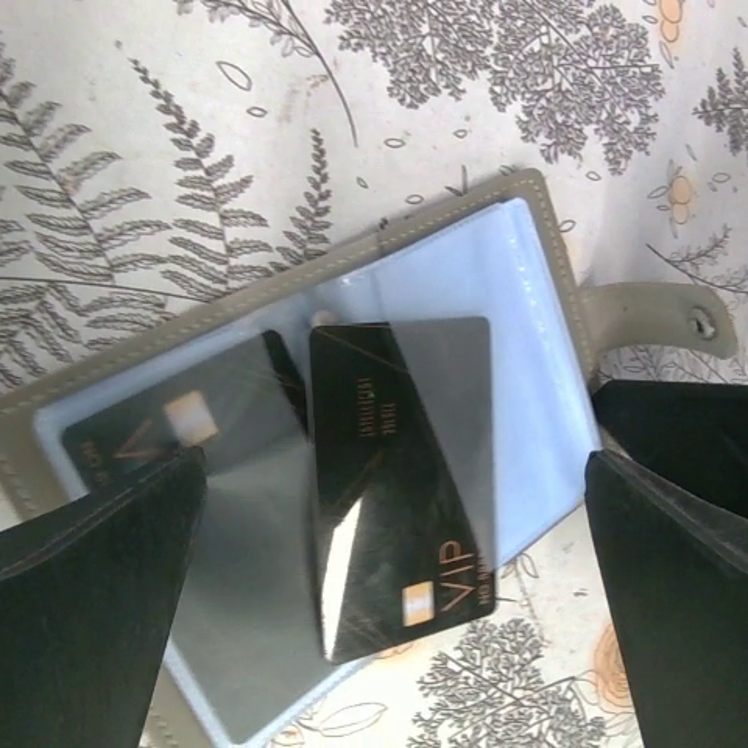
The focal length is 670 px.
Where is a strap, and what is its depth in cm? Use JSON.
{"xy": [675, 315], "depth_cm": 20.2}
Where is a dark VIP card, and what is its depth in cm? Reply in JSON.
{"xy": [399, 374], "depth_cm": 16.9}
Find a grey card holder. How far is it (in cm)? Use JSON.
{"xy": [243, 677], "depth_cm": 16.2}
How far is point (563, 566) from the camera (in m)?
0.218
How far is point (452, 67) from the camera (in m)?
0.184
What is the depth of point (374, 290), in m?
0.167
